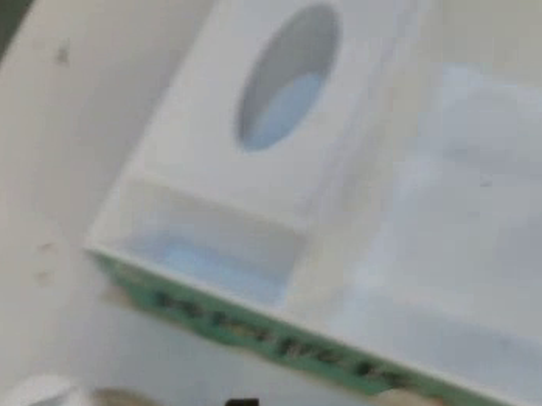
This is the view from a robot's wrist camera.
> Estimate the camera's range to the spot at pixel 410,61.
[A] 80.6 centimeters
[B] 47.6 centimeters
B
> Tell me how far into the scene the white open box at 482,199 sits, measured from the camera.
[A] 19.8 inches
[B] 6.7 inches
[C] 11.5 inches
A
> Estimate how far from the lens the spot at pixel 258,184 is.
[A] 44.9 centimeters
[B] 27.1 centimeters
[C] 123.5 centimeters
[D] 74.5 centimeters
A
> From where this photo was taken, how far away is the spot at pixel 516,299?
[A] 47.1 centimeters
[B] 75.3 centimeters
A
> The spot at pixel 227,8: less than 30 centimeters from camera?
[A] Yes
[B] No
B
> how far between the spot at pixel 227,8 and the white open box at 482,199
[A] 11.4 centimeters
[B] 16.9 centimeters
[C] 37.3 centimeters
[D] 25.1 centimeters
B
